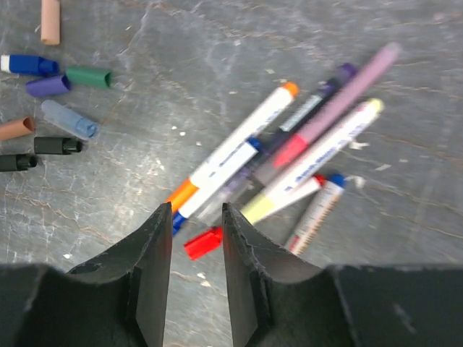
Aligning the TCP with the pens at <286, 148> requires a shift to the right.
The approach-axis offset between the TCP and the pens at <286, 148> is 0.062 metres.
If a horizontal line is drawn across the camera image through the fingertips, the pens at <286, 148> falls above it.
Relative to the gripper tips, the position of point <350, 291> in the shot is lower.
